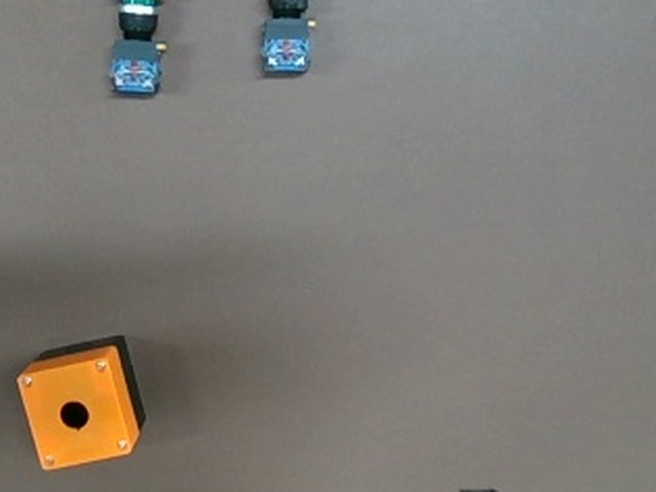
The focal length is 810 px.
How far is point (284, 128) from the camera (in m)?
0.639
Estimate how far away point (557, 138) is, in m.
0.634
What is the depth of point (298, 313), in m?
0.661
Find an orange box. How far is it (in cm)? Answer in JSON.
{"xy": [78, 388], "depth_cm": 61.1}
